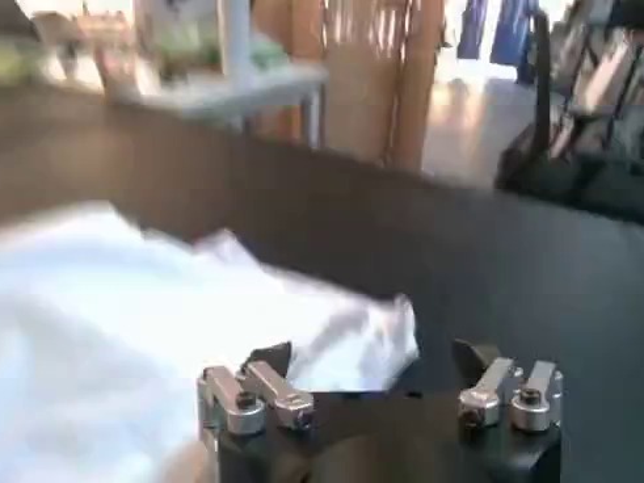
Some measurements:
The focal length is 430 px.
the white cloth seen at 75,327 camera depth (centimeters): 26.8
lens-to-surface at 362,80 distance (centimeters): 232.9
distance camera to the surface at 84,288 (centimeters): 30.0
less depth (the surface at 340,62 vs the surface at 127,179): surface at 127,179
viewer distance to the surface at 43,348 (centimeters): 25.9
